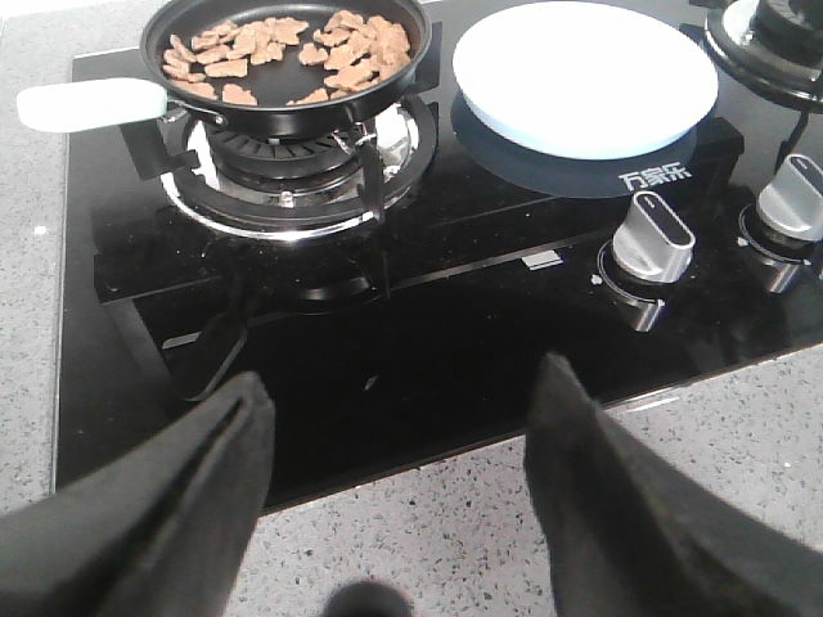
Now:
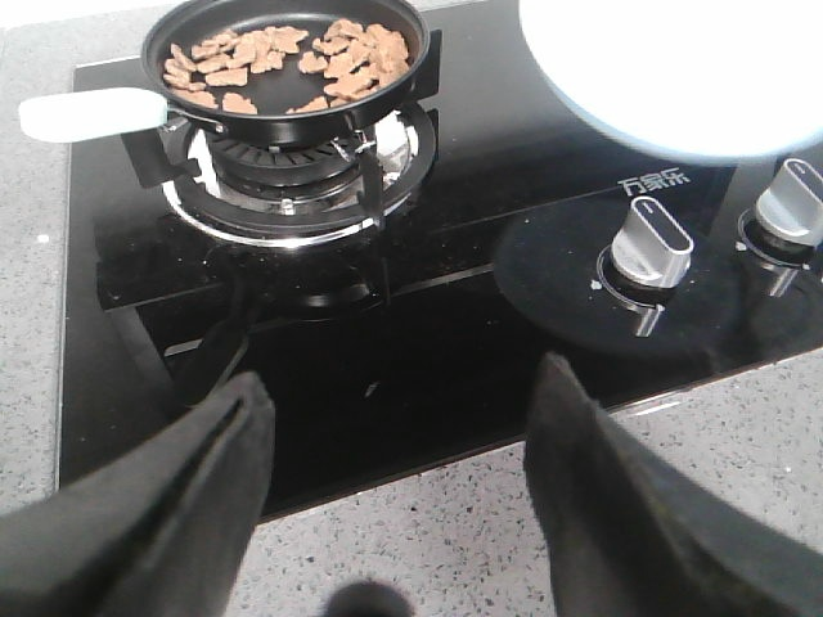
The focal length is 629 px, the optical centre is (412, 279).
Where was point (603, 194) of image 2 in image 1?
[604, 189]
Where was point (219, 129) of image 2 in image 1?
[218, 120]
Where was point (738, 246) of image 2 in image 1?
[739, 241]
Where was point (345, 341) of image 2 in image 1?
[344, 334]
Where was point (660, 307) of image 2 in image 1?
[660, 302]
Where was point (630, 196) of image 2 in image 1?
[632, 190]
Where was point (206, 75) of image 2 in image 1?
[205, 66]
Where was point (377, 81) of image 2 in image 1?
[378, 73]
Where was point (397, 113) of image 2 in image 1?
[398, 106]
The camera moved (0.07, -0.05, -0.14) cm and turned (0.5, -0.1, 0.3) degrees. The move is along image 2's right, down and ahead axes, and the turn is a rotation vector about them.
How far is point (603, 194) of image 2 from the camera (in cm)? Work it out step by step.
In image 1: (604, 189)
Lens distortion: small
With the camera's turn undone = (604, 189) rotated by (-0.5, 0.1, -0.3) degrees = (605, 194)
Shift in x = 605 - 603 = 2 px, too small to triangulate
Estimated depth ≈ 40.3 cm
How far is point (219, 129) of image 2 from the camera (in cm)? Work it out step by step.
In image 1: (218, 120)
Lens distortion: small
With the camera's turn undone = (218, 120) rotated by (-0.5, 0.1, -0.3) degrees = (219, 127)
Shift in y = 127 - 129 = -2 px, too small to triangulate
Estimated depth ≈ 33.1 cm
